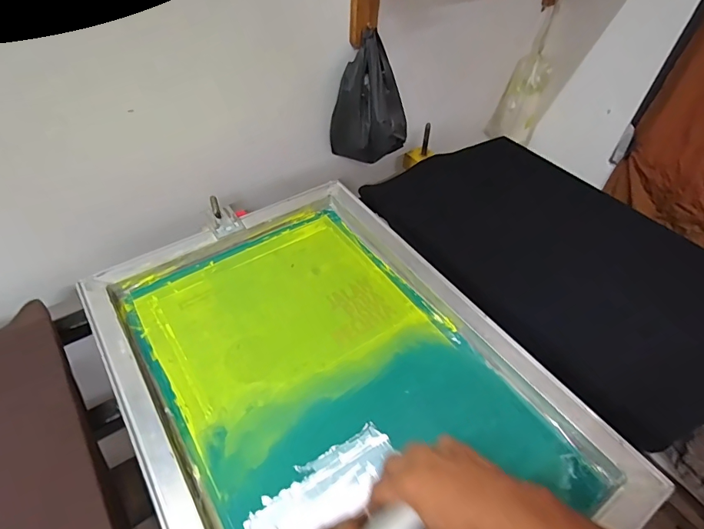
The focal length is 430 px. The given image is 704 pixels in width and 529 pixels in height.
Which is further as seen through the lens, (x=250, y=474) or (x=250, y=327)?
(x=250, y=327)

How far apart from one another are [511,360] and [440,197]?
0.942 feet

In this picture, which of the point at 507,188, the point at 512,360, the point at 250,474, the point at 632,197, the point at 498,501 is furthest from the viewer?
the point at 632,197

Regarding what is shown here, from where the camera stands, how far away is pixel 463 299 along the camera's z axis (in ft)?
2.101

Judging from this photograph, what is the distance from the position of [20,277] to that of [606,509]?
0.954 metres

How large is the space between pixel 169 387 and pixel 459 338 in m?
0.401

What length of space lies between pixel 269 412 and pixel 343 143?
0.576 m

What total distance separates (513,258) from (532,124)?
707 millimetres

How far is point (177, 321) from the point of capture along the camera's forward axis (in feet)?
2.081

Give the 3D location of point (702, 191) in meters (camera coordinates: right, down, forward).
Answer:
(0.757, -0.157, 0.935)

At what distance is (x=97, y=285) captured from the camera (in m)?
0.651

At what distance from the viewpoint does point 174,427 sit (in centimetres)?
52.6

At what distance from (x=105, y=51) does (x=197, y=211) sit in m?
0.308

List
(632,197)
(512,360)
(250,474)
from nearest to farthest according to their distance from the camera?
1. (250,474)
2. (512,360)
3. (632,197)

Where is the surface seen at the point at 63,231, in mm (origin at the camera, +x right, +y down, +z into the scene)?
(-523, -59, 783)

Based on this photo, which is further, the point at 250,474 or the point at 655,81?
the point at 655,81

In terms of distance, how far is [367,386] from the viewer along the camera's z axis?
57.8 centimetres

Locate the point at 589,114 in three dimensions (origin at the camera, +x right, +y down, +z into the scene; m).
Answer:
(0.602, -0.380, 1.098)

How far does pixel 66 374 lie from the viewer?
23.13 inches

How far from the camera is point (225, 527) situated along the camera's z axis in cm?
45.4

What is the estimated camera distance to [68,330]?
70.5 cm

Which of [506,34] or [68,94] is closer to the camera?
[68,94]

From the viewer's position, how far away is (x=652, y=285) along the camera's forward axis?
66.2 cm
